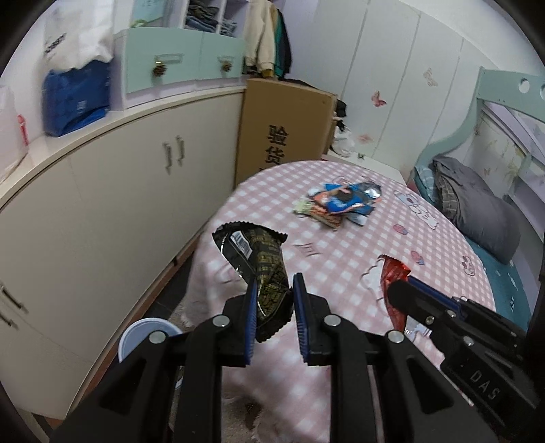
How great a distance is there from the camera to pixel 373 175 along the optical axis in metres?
0.481

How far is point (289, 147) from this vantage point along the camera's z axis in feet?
3.379

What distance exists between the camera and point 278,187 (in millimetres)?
355

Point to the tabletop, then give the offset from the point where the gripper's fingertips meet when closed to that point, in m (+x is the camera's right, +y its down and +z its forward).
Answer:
[341, 266], offset (0.084, 0.013, 0.119)

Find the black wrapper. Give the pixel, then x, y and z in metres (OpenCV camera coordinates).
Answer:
(262, 262), at (-0.006, 0.020, 0.120)

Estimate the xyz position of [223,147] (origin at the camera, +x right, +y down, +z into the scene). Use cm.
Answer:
(-25.8, -41.3, 100.6)

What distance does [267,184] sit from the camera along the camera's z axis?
0.356 m

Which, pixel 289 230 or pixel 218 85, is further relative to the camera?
pixel 218 85

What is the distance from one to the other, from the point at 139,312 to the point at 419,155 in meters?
2.143

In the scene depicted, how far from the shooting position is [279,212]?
1.006 feet

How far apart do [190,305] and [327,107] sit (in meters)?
0.947

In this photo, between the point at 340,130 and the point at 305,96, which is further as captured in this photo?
the point at 340,130

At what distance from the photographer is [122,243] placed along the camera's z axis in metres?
0.579

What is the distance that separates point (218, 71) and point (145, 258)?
914mm

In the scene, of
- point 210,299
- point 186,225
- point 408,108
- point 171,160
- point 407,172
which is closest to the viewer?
point 210,299

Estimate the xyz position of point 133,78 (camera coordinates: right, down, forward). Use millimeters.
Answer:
(-451, -478, 427)

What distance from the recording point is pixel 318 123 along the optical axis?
0.906 meters

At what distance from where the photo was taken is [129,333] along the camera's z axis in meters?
0.482

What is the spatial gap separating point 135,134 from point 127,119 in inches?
2.39
